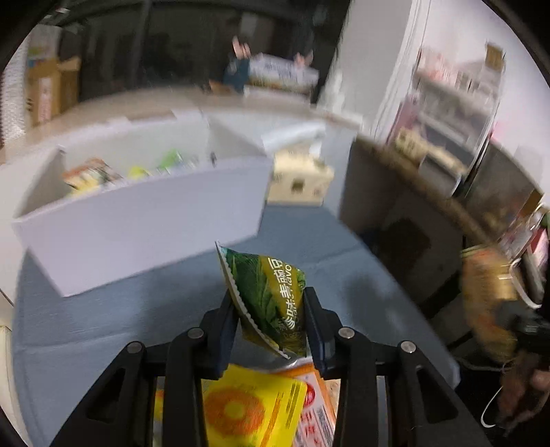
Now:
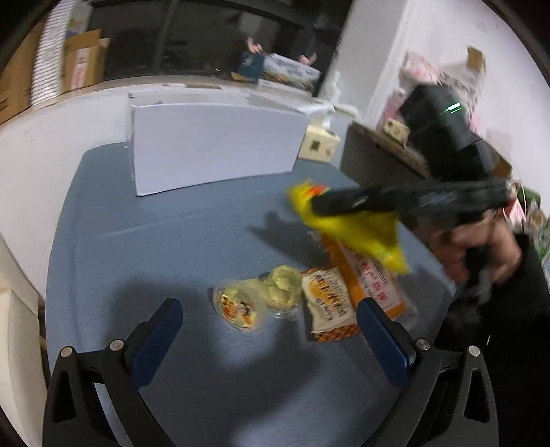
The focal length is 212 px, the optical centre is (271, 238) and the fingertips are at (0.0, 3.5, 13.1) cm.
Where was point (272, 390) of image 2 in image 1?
out of view
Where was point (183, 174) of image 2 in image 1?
[111, 267]
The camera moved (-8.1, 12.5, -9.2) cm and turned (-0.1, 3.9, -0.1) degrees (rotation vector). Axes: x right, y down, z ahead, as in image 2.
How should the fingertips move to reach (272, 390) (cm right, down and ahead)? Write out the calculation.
Same point in image 1: out of view, so can't triangulate
Estimated depth ≈ 12.8 cm
Right of the camera ≈ 0.0 cm
Down from the camera ≈ 11.3 cm
Offset = (right, down, depth) - fingertips = (0.0, 11.3, 12.8) - (0.0, 3.5, 13.1) = (0.0, 7.8, -0.3) cm
If I closed now, would that point be between the fingertips? no
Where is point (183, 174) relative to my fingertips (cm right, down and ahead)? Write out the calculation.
Same point in image 1: (111, 267)
Lens distortion: too large to triangulate
Estimated depth ≈ 26.1 cm
Right of the camera ≈ -12.0 cm
Down from the camera ≈ -8.7 cm
Offset = (right, down, depth) - fingertips = (-12.0, -8.7, 26.1) - (0.0, 3.5, 13.1) = (-12.0, -12.2, 13.0) cm
If I closed now, would that point be between the fingertips? no
